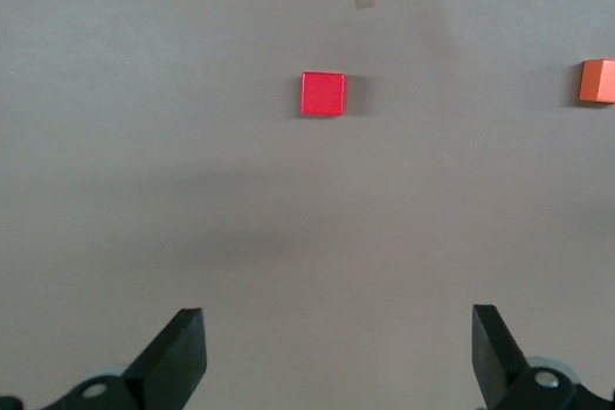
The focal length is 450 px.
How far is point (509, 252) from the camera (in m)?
0.594
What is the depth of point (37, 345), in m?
0.624
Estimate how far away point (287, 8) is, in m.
0.557
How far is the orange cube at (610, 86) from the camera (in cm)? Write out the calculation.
Actual span ≈ 5.1 cm
Endpoints: (609, 103), (613, 58)
Span in pixels = √((613 − 609)² + (103 − 58)²) = 45 px
Depth = focal length × actual span ÷ span in pixels = 450 × 5.1 ÷ 45 = 51.0 cm
